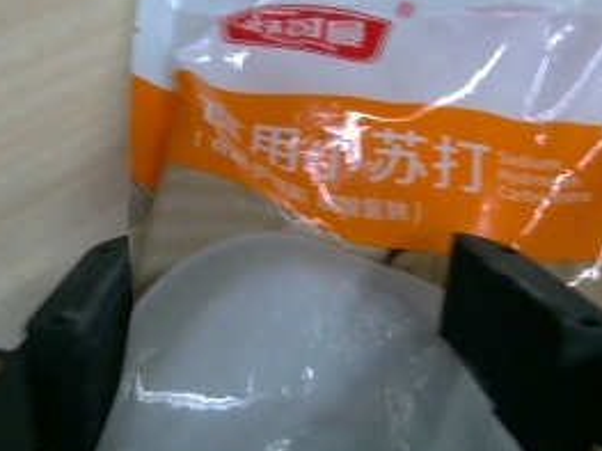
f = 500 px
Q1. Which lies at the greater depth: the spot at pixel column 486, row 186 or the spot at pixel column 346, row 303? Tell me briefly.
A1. That's the spot at pixel column 486, row 186.

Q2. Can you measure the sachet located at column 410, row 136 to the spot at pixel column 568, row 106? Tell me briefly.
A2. It comes to 62 mm.

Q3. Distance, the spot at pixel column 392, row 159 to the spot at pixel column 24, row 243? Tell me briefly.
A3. My estimate is 92 mm.

